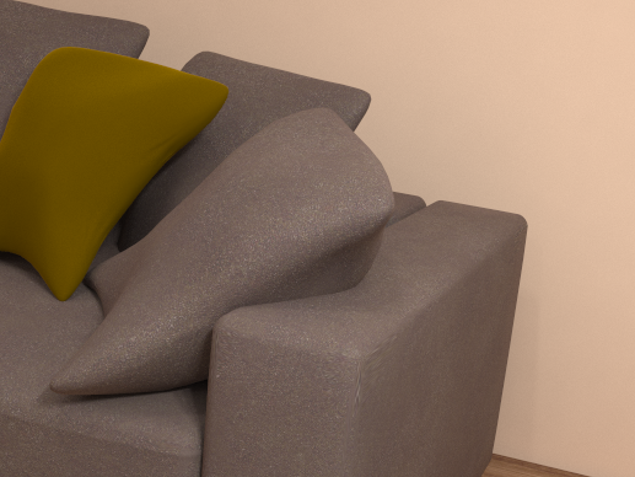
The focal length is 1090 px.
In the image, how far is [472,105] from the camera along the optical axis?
2.96 meters

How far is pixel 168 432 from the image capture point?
180 cm

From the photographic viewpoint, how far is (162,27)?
328 centimetres

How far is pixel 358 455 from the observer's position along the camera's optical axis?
1.69m

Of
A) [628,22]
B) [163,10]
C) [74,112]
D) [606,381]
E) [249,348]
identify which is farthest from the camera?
[163,10]

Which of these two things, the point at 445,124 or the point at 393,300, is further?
the point at 445,124

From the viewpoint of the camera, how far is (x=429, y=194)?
306 cm

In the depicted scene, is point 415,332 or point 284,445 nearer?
point 284,445

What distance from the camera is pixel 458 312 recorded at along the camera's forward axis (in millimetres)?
2168

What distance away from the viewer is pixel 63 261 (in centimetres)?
228

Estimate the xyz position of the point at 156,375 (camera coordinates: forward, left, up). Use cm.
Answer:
(183, 27, -23)

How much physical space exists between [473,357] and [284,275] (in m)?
0.77

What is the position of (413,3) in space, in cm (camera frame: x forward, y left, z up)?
(298, -26, 63)

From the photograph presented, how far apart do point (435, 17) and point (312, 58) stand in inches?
14.7

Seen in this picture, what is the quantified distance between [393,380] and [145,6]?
184 centimetres

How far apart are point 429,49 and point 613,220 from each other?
0.68 meters

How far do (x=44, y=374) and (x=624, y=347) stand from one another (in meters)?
1.64

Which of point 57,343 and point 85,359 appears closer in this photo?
point 85,359

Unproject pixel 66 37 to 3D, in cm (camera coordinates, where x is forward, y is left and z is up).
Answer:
(282, 62, 49)

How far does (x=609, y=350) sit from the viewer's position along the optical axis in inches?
116

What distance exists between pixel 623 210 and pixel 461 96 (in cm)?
53

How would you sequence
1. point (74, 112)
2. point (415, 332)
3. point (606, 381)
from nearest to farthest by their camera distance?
point (415, 332) → point (74, 112) → point (606, 381)

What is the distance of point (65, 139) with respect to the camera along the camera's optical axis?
2.33 m
